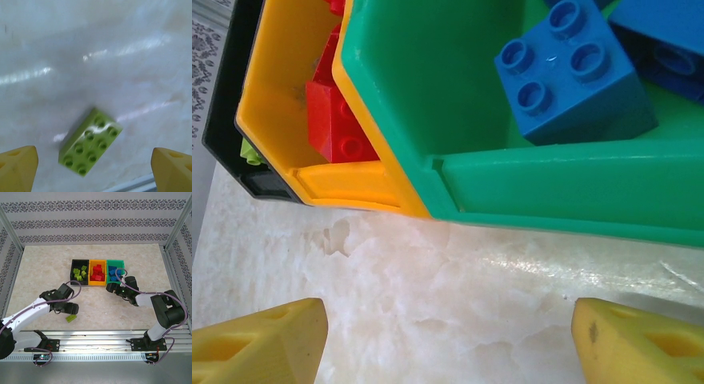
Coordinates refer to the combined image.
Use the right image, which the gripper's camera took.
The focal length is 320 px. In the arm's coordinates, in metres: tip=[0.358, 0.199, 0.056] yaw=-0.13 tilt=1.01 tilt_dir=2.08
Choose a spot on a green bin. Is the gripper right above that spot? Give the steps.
Green bin: pixel (552, 183)
Spot straight below the gripper: (525, 308)
Gap right in the picture ≈ 0.036 m
Gap up in the picture ≈ 0.032 m
Picture right, in the arm's axes = (cos(yaw), sin(yaw)) = (cos(-0.13), sin(-0.13)) = (0.992, -0.130)
Picture up, in the arm's axes = (-sin(yaw), cos(yaw)) = (0.130, 0.992)
Move = gap right · picture right + gap up · picture up = 0.036 · (0.992, -0.130) + 0.032 · (0.130, 0.992) = (0.040, 0.027) m
New position = tip + move = (0.358, 0.199) + (0.040, 0.027) = (0.398, 0.226) m
Distance to move = √(0.040² + 0.027²) = 0.048 m
Lined up (within 0.02 m)? 0.048 ≥ 0.02, so no
